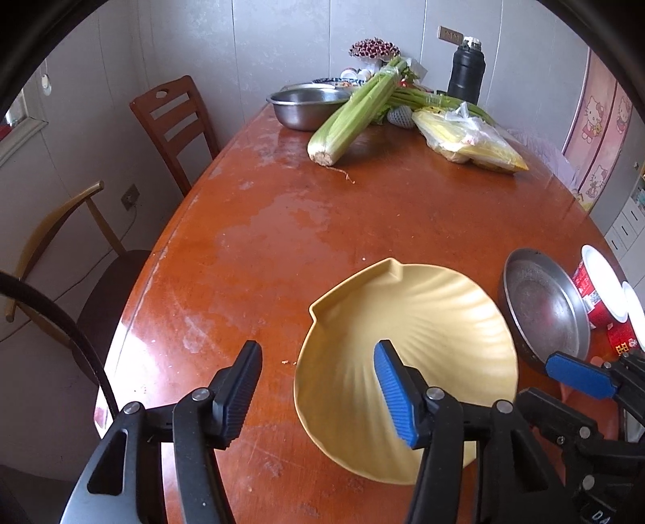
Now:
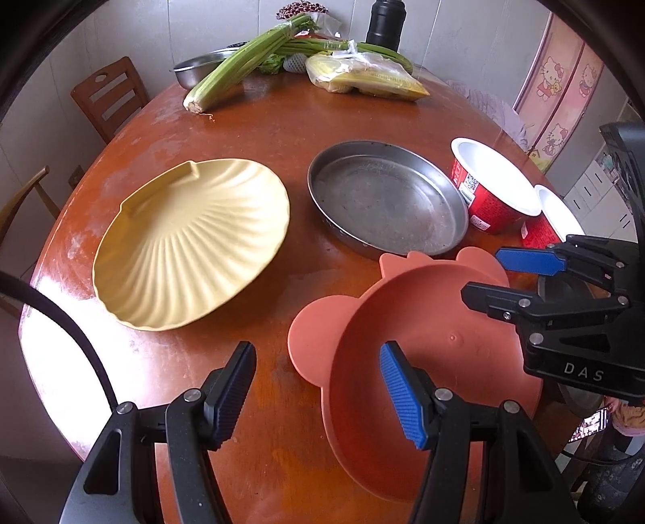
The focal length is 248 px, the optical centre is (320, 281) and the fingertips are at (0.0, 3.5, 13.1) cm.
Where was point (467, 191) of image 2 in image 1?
[589, 303]
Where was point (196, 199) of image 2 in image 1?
[397, 309]
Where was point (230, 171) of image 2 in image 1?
[437, 280]
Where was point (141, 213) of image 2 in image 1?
[334, 320]
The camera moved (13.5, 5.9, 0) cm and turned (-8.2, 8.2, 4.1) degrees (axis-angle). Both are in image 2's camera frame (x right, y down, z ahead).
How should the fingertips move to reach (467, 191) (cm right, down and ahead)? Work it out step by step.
Match in image 1: (589, 303)
Lens distortion: too large to triangulate
Depth: about 17.9 cm
Right of the camera: about 12.9 cm
Down from the camera: about -7.9 cm
From the fingertips = (right, down, depth) - fingertips = (12.9, -7.9, 17.9) - (0.0, 3.5, 13.1) = (12.9, -11.4, 4.8) cm
Is that point where the fingertips would close? no
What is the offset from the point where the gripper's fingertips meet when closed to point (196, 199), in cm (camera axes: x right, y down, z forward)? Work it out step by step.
Match in image 1: (397, 309)
Lens distortion: too large to triangulate
Depth: about 17.9 cm
Right of the camera: about -10.3 cm
Down from the camera: about -6.8 cm
From the fingertips = (right, down, depth) - fingertips = (-10.3, -6.8, 17.9) - (0.0, 3.5, 13.1) = (-10.3, -10.3, 4.8) cm
Is that point where the fingertips would close? no
